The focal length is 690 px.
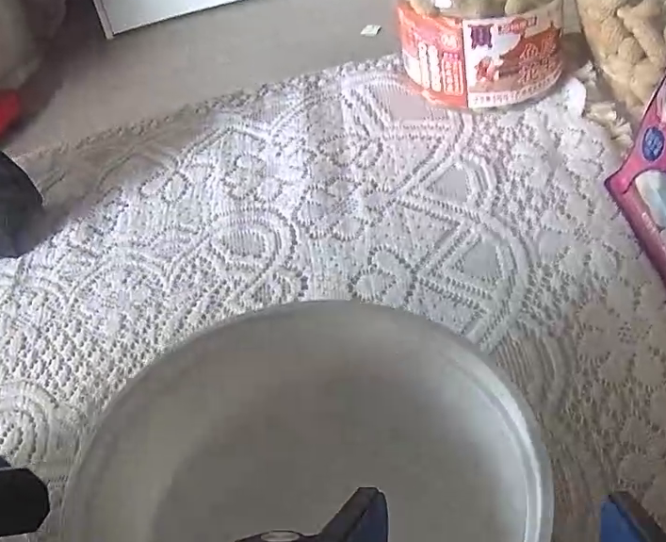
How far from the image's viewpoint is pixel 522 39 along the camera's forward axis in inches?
17.51

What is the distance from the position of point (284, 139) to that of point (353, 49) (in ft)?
3.179

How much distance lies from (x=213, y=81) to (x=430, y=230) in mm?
1123

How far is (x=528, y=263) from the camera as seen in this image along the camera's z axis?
0.387 m

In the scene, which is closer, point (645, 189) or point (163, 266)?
point (645, 189)

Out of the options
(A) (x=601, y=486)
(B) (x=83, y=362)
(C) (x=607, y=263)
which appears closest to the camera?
(A) (x=601, y=486)

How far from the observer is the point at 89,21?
71.09 inches

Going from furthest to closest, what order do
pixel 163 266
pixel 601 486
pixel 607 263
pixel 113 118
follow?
pixel 113 118, pixel 163 266, pixel 607 263, pixel 601 486

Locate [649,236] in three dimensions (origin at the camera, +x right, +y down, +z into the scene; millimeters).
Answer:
(181, -23, 376)

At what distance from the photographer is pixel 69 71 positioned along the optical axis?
1.641m

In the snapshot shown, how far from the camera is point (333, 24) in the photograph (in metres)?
1.502

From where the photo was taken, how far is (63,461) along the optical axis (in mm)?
364

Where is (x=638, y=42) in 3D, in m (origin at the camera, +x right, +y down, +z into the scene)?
(0.179, -0.144, 0.385)

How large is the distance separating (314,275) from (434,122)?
0.160 meters

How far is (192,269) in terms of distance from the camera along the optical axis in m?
0.442

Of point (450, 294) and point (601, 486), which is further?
point (450, 294)

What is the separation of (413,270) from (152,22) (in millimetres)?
1528

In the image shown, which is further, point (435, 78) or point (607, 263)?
point (435, 78)

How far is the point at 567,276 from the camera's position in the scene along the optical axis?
1.230 ft

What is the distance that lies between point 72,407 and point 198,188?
0.183 m

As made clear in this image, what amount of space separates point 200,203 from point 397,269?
0.162 metres

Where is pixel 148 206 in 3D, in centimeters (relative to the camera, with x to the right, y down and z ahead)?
(-13.5, -4.7, 49.7)

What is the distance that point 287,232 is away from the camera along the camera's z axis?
44.4 centimetres
